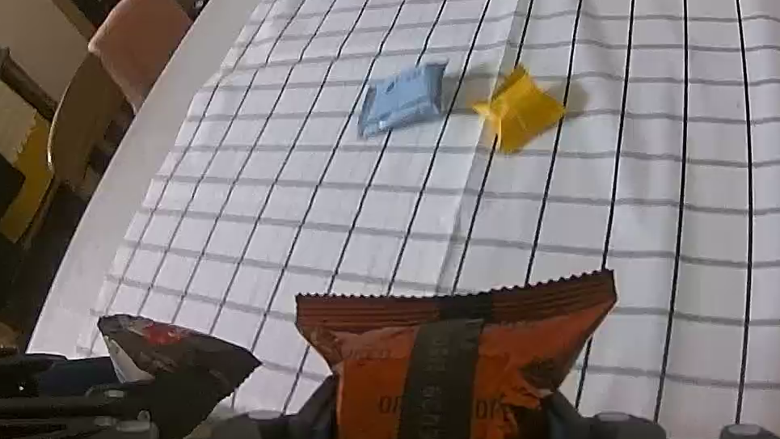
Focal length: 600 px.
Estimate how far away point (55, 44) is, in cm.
177.9
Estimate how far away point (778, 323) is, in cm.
31.0
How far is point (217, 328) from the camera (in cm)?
44.5
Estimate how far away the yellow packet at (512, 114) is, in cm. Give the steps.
Physical size ≈ 4.7 cm
Edge pixels: (494, 131), (541, 90)
Apparent size = √((541 − 494)² + (131 − 90)²) = 62 px
Distance from the camera = focal length × physical size / apparent size = 600 × 4.7 / 62 = 45.5 cm
